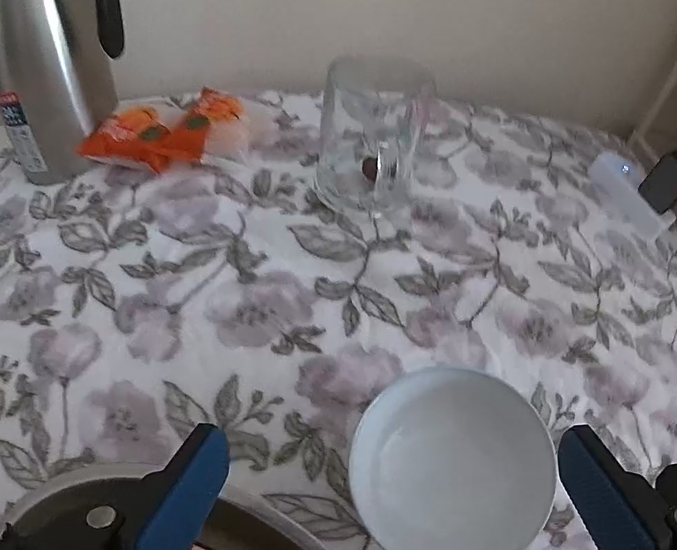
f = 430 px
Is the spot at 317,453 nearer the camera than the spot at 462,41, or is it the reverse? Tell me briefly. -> Should be the spot at 317,453.
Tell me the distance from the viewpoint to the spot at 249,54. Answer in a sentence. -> That's 17 inches.
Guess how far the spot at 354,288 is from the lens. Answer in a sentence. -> The depth is 12 inches.
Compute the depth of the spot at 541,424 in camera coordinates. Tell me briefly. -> Roughly 8 inches from the viewpoint.
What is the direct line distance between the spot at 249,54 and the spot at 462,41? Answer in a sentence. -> That's roughly 10 inches.
